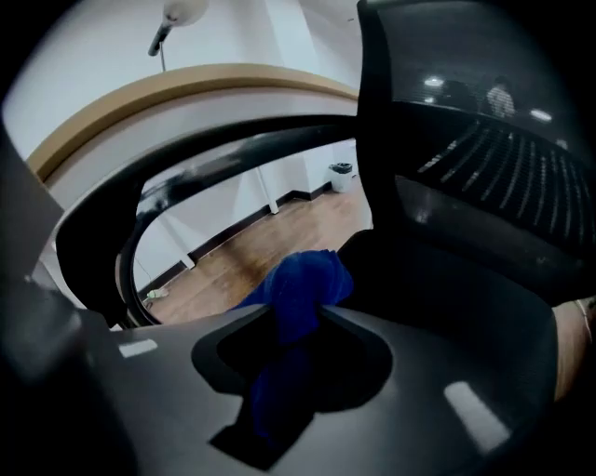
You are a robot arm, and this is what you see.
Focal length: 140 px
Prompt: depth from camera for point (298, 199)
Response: ~60.1 in.

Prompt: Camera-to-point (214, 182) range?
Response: ~3.3 in.

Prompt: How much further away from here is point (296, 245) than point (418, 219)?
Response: ~31.0 in.

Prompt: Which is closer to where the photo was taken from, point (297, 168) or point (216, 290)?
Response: Point (216, 290).

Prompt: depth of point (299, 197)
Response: ~59.9 in.

